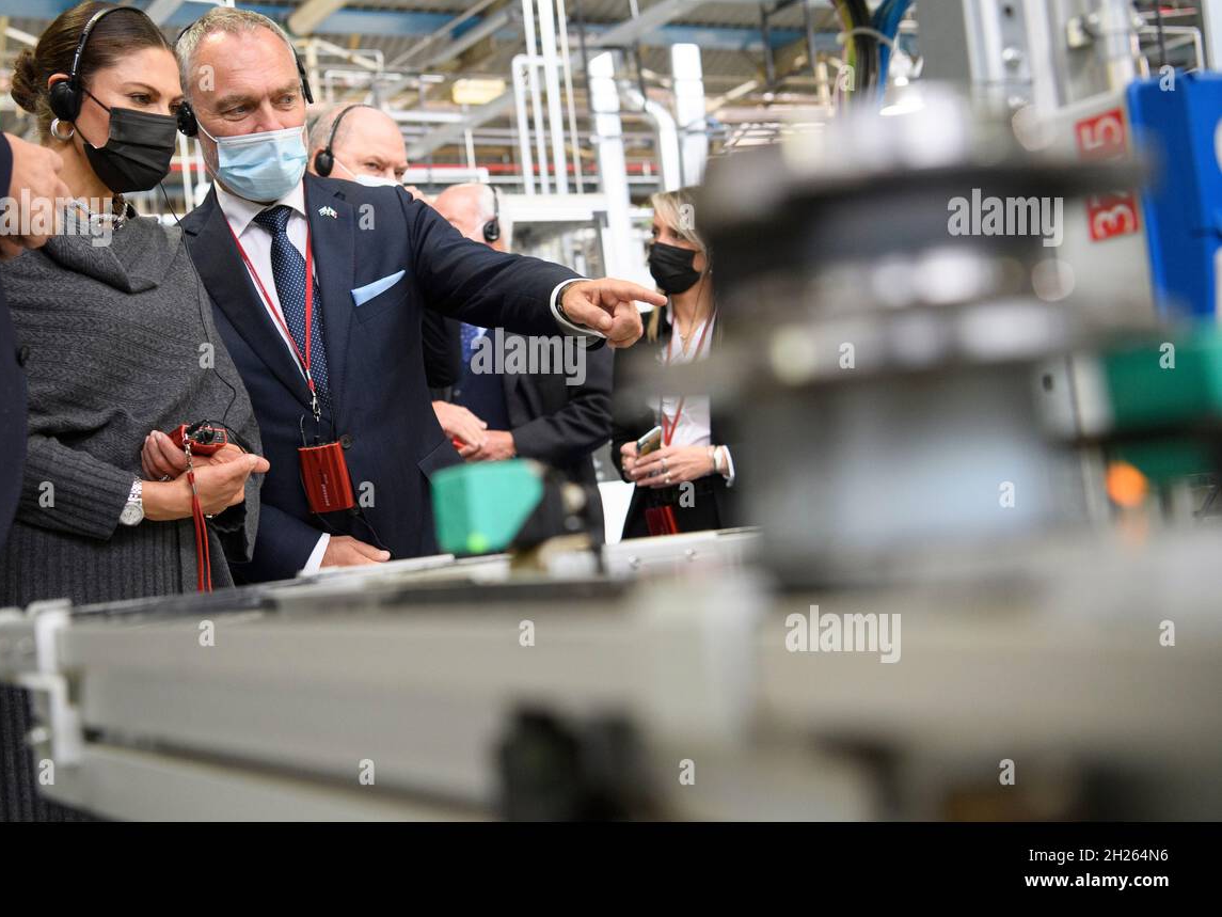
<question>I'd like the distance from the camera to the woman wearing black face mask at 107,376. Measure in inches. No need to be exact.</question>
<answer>110 inches</answer>
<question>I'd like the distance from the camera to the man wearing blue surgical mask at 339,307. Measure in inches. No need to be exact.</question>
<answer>122 inches</answer>
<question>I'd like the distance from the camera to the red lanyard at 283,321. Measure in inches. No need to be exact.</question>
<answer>123 inches</answer>
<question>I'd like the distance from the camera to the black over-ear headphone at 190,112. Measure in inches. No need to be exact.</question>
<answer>122 inches</answer>
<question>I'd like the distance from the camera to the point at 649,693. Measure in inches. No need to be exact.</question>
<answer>61 inches</answer>
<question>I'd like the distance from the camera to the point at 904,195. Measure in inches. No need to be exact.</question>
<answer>62 inches</answer>
